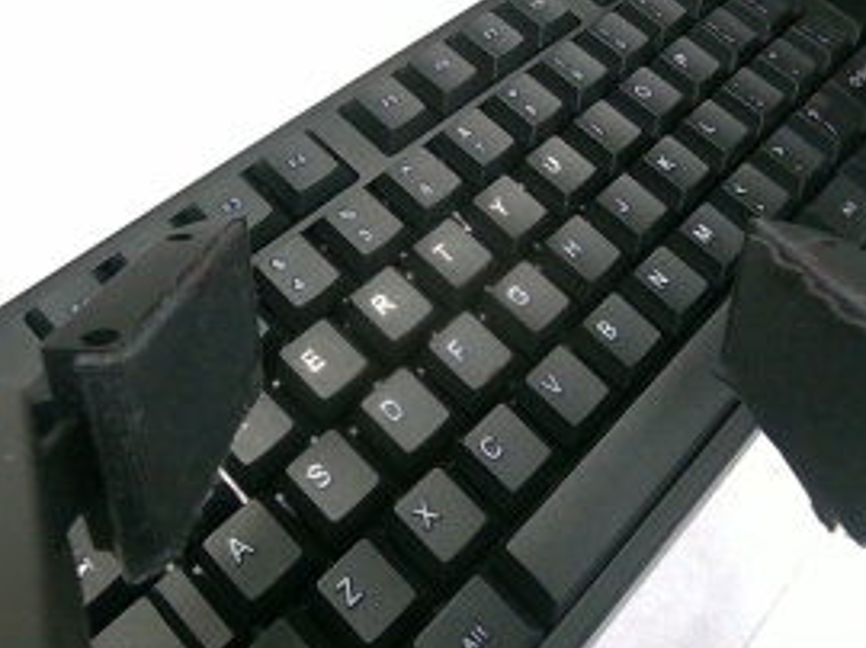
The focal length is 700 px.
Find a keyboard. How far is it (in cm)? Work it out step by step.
Pixel: (498, 206)
Edges: (375, 69), (673, 530)
Size in the image = √((673 - 375)² + (530 - 69)²) = 549 px
Real size ≈ 13.1 cm
Distance = focal length × real size / size in the image = 700 × 13.1 / 549 = 16.7 cm
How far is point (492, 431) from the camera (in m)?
0.14
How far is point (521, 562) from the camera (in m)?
0.13
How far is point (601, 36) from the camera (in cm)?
19.0
